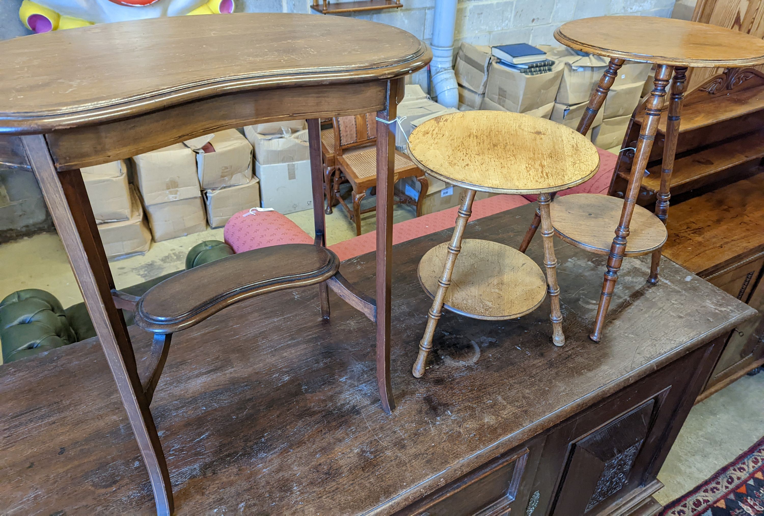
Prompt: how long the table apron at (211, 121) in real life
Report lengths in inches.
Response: approximately 20.0 inches

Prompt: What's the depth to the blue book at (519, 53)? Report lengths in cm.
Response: approximately 335.9 centimeters

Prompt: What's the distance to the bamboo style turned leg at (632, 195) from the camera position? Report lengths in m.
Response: approximately 1.302 meters

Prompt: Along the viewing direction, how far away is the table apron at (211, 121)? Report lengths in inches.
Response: approximately 35.0 inches

